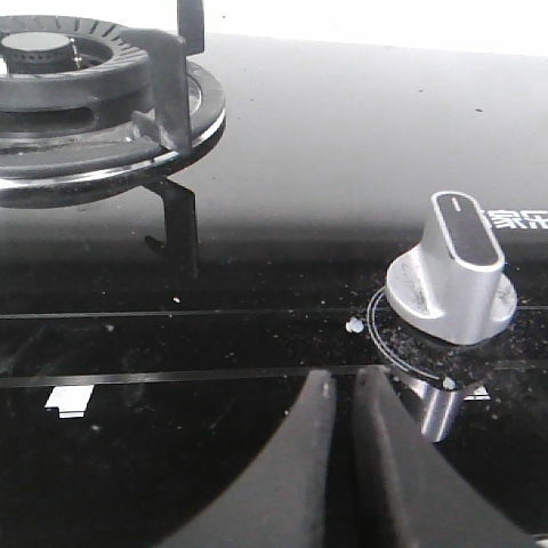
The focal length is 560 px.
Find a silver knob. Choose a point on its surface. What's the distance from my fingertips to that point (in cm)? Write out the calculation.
Where the fingertips would meet: at (345, 411), depth ≈ 11.6 cm
Silver knob: at (450, 288), depth ≈ 16.1 cm
Ahead = object depth - fingertip depth = 16.1 - 11.6 = 4.5 cm
Right of the fingertips ≈ 3.0 cm
Down from the fingertips ≈ -2.2 cm
Total distance = sqrt(ahead^2 + right^2 + down^2) = sqrt(4.5^2 + 3.0^2 + (-2.2)^2) = 5.8 cm
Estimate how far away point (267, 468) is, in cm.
7.7
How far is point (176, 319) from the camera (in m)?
0.185
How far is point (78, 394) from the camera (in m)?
0.156
